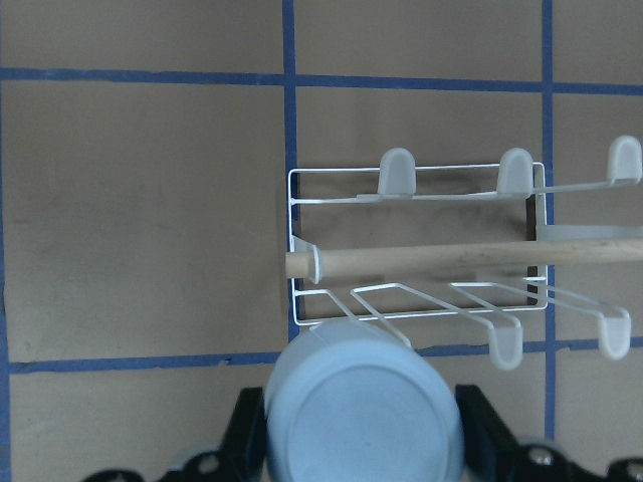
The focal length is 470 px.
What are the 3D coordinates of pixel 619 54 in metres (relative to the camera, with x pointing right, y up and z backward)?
(0.277, 0.175, -0.435)

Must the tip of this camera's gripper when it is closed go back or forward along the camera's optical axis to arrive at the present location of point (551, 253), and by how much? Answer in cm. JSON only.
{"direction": "forward", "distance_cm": 8.2}

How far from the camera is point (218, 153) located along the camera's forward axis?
15.56 inches

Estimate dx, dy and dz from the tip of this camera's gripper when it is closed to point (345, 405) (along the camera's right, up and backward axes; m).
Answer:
(-0.005, 0.010, 0.023)

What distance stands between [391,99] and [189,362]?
0.939 ft

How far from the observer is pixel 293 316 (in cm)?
40.0

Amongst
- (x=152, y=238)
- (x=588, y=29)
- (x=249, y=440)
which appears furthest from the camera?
(x=588, y=29)

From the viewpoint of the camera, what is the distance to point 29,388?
0.382 m

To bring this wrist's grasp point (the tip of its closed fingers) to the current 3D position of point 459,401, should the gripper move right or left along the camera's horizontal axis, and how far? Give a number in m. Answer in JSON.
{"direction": "right", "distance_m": 0.031}

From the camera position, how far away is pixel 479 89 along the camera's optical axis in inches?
16.51

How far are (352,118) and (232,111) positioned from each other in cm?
10.3

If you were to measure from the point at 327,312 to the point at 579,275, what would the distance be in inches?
9.41

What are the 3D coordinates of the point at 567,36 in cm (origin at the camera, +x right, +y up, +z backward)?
(22.4, 18.8, -42.8)

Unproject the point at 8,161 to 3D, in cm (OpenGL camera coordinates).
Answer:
(-25.5, 6.5, -37.6)

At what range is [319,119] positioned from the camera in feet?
1.327

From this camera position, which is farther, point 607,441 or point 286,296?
point 607,441

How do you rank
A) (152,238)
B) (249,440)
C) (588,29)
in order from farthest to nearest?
(588,29) > (152,238) > (249,440)

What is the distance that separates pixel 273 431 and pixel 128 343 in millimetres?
296

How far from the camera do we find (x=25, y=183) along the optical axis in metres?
0.378

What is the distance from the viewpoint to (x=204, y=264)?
39.6 centimetres

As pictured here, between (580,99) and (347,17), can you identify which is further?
(580,99)

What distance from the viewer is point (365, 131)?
40.9 centimetres

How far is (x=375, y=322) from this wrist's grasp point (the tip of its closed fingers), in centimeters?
25.7

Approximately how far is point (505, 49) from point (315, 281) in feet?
1.051

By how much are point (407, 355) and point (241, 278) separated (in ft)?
0.904

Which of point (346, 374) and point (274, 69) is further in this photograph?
point (274, 69)

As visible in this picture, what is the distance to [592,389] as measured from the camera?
1.449 feet
